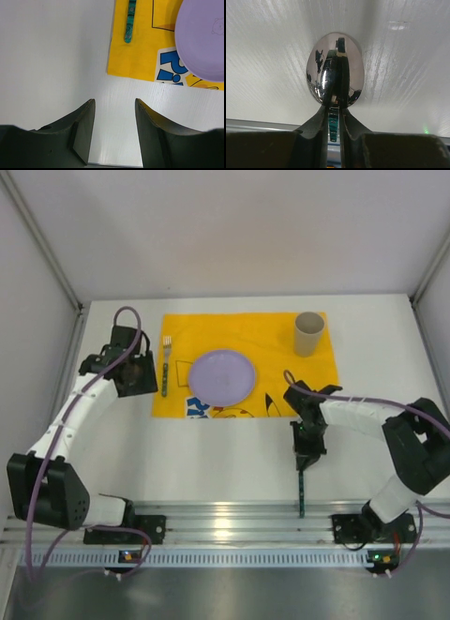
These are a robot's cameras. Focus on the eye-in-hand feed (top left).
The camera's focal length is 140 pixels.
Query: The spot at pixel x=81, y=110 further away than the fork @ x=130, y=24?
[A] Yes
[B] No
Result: B
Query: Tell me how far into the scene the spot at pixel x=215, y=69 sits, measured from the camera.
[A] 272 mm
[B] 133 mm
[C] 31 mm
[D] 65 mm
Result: A
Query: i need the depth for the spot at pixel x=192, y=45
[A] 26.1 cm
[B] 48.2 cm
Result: A
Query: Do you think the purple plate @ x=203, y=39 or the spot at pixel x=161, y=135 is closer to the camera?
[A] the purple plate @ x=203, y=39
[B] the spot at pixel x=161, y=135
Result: B
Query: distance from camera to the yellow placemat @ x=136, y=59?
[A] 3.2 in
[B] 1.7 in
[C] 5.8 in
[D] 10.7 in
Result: D
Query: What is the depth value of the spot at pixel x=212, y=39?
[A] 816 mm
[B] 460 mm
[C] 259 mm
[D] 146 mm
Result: C
